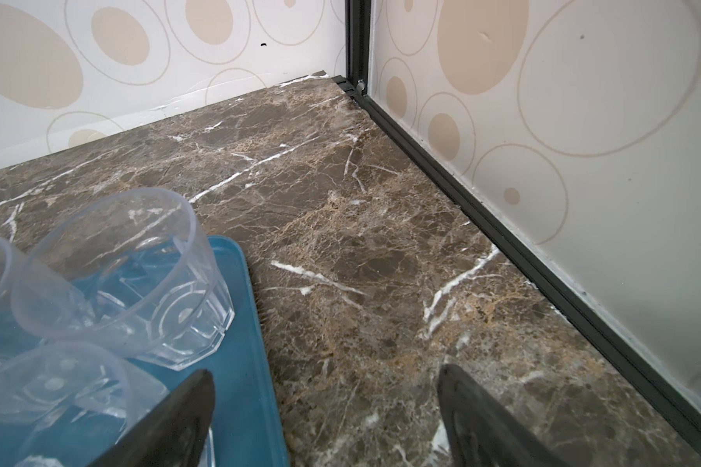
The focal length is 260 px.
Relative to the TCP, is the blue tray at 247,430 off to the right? no
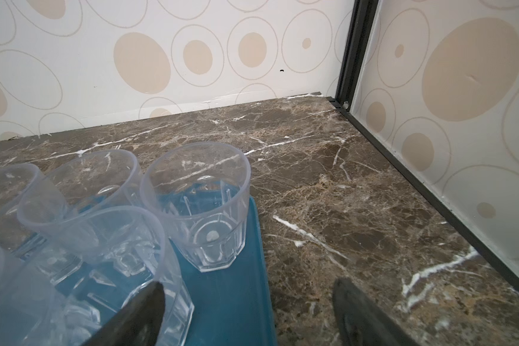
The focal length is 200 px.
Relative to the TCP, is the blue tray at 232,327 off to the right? no
